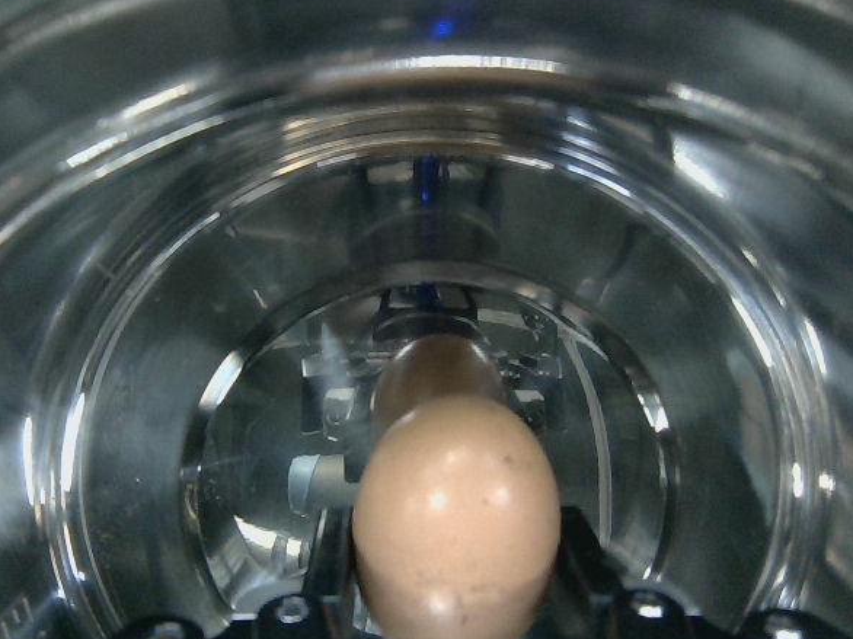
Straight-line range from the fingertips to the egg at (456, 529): 5.3 centimeters.
